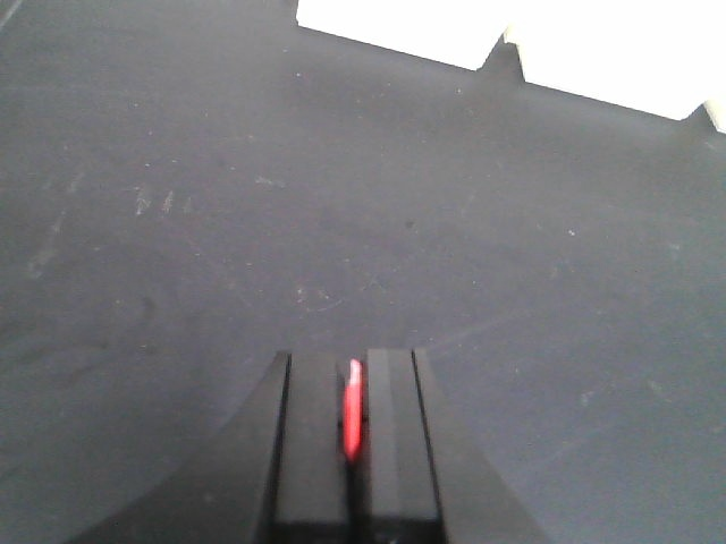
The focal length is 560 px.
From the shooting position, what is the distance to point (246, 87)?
1.066ft

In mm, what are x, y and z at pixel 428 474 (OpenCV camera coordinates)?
(11, 32, 78)

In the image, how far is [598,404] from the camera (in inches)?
9.92

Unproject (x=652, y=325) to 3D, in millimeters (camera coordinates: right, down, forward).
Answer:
(155, 41, 288)

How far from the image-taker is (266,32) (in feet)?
1.189

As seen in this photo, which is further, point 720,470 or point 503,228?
point 503,228

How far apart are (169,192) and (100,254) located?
46 millimetres

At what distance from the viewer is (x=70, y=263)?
9.15 inches

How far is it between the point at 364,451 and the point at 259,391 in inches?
0.91

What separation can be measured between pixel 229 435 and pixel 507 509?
4.0 centimetres

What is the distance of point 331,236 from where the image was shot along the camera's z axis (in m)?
0.274

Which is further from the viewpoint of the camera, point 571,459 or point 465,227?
point 465,227

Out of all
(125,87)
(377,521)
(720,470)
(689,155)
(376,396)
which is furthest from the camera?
(689,155)

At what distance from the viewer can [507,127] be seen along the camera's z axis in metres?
0.362

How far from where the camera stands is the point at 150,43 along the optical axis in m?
0.329

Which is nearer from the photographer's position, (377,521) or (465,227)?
(377,521)

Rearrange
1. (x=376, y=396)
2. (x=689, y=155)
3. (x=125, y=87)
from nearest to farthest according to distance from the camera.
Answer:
(x=376, y=396), (x=125, y=87), (x=689, y=155)

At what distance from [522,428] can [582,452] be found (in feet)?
0.088

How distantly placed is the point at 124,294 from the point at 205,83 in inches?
5.68

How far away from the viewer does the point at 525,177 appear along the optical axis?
0.336m

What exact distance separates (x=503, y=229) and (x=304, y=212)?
0.109 meters

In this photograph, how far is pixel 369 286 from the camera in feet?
0.855

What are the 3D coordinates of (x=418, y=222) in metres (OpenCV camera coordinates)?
(0.036, -0.012, 0.293)
